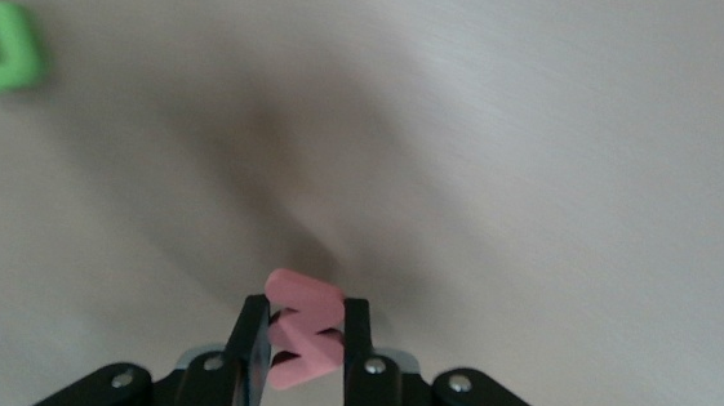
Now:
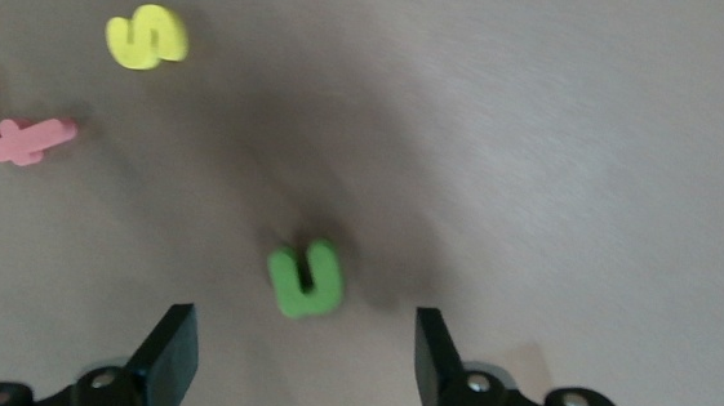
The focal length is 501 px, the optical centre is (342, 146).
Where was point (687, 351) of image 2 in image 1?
[441, 109]
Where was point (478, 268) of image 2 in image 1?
[198, 28]
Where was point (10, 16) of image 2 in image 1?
out of view
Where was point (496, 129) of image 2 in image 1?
out of view
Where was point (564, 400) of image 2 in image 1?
on the gripper
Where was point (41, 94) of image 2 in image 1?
out of view
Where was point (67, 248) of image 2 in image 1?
out of view
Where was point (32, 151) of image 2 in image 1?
out of view
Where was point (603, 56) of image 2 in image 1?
out of view
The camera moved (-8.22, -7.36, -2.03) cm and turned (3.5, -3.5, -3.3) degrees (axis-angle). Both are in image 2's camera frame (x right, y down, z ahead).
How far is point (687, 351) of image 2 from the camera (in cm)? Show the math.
Match in image 1: (441, 109)
Lens distortion: small
Corrected for the turn = (441, 109) rotated by (-3.5, 3.5, 3.3) degrees = (474, 146)
Shift in x = 474 - 687 = -213 px
Pixels from centre = 474 - 342 = 132 px
Depth = (focal length * move right - pixels from centre * move ahead) / shift = (501 * (-8.22) - 132 * (-2.03)) / (-213) = (-4118.22 - (-267.96)) / (-213) = -3850.26 / (-213) = 18.1 cm
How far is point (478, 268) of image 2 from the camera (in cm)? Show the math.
Match in image 1: (198, 28)
Lens distortion: small
Corrected for the turn = (198, 28) rotated by (-3.5, 3.5, 3.3) degrees = (238, 54)
Shift in x = 238 - 478 = -240 px
Pixels from centre = 238 - 342 = -104 px
Depth = (focal length * move right - pixels from centre * move ahead) / shift = (501 * (-8.22) - (-104) * (-2.03)) / (-240) = (-4118.22 - 211.12) / (-240) = -4329.34 / (-240) = 18.0 cm
